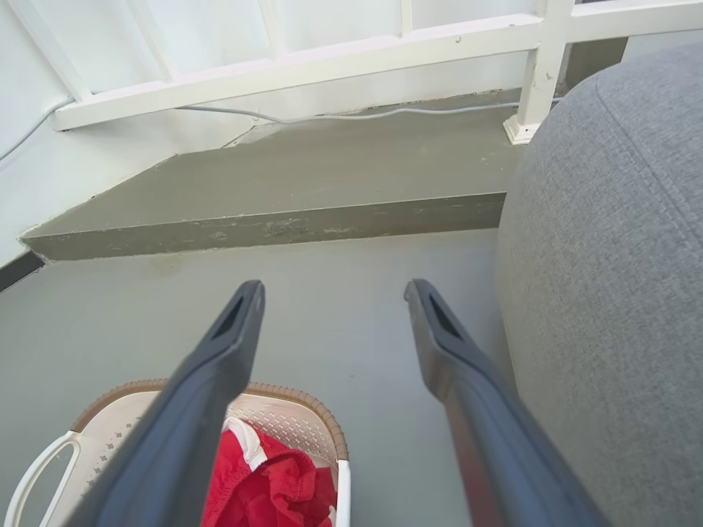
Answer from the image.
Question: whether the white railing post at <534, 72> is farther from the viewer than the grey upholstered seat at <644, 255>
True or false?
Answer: True.

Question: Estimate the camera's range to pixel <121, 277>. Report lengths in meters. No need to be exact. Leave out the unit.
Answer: 0.67

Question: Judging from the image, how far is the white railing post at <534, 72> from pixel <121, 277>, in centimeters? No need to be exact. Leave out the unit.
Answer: 80

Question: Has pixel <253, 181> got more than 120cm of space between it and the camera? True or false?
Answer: False.

